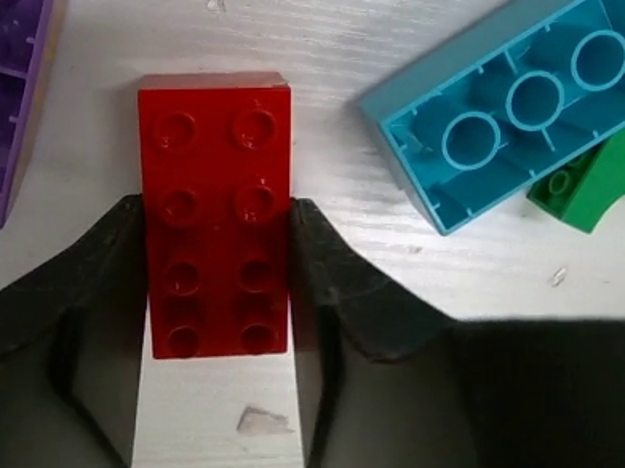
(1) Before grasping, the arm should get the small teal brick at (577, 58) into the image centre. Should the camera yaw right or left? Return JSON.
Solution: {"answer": "right"}
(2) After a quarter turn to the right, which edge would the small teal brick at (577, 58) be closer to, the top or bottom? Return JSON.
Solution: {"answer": "bottom"}
